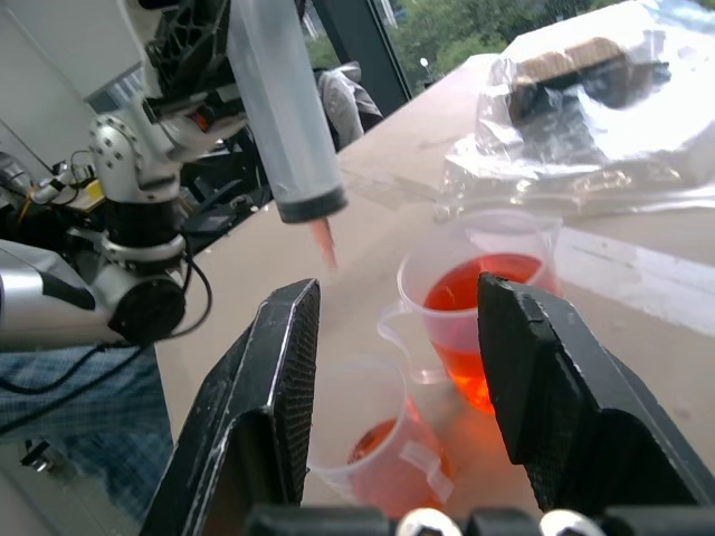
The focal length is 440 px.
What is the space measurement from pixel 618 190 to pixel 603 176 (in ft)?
0.07

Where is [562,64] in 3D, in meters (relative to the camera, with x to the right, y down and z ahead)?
(0.229, -0.224, 0.478)

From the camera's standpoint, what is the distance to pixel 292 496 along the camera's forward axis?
0.07m

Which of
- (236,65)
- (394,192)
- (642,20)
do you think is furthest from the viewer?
(394,192)

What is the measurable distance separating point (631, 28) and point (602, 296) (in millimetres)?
295

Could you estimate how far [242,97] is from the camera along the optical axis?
0.743 ft

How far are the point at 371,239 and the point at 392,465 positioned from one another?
1.040 ft

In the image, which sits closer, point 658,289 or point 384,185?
point 658,289

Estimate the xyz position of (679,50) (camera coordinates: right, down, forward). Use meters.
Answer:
(0.298, -0.199, 0.399)

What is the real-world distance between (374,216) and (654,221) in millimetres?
291

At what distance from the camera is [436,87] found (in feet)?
2.63

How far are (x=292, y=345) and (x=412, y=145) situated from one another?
61.1 cm

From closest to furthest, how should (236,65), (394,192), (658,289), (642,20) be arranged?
(236,65) → (658,289) → (642,20) → (394,192)

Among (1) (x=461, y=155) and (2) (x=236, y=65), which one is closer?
(2) (x=236, y=65)

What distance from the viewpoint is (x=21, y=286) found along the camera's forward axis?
0.32 m

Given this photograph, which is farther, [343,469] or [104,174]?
[104,174]

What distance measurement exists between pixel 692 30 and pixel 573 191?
18.5 centimetres

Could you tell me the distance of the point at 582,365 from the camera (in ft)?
0.21

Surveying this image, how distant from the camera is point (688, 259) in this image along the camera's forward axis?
30.2 cm

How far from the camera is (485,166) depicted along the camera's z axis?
47.7 centimetres

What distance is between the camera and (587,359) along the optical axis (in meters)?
0.06

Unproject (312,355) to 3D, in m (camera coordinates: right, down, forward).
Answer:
(-0.008, 0.017, 0.085)

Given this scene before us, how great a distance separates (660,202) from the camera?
1.126 feet
